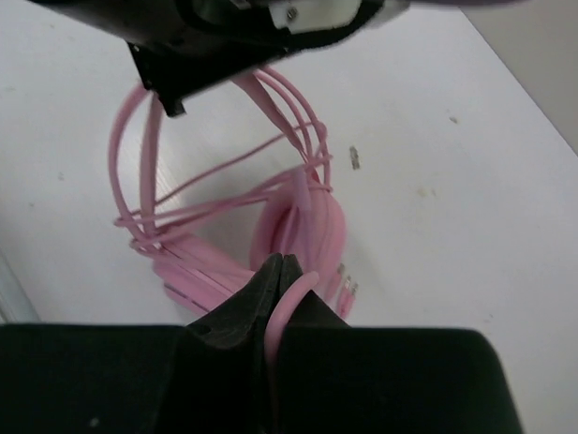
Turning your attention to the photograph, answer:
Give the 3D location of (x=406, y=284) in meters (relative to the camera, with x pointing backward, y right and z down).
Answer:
(-0.440, 0.141, 0.081)

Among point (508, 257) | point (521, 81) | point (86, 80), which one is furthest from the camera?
point (521, 81)

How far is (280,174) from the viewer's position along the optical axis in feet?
1.395

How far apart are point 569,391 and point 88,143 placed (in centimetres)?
64.4

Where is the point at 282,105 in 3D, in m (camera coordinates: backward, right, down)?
(-0.466, -0.008, -0.142)

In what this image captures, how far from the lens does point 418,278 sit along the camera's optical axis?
444 millimetres

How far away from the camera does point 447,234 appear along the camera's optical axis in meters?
0.466

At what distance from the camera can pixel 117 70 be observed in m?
0.440

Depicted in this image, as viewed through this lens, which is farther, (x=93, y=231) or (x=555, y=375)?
(x=555, y=375)

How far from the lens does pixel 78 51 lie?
1.434ft

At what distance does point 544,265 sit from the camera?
0.481 meters

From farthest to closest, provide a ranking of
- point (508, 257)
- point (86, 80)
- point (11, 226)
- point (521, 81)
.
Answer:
point (521, 81) → point (508, 257) → point (86, 80) → point (11, 226)

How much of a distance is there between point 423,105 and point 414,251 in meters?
0.210

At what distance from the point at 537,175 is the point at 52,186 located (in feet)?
2.040

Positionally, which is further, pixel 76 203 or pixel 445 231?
pixel 445 231

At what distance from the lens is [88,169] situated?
0.407 m

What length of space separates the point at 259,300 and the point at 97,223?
0.360 meters

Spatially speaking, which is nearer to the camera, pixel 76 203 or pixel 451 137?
pixel 76 203

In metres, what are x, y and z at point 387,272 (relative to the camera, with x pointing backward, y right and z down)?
(-0.440, 0.118, 0.066)

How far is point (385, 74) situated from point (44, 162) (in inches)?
17.26

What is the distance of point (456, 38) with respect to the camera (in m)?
0.549

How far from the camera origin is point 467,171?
495mm

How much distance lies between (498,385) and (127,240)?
0.411 m
